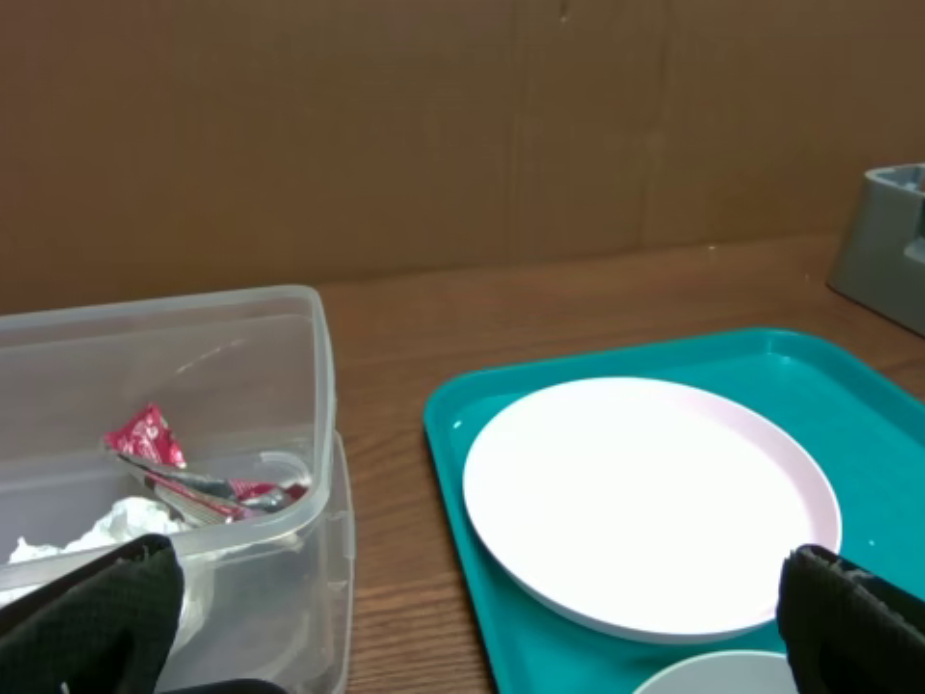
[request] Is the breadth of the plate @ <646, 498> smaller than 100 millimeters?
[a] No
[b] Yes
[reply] a
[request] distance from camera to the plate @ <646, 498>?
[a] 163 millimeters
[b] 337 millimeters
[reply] b
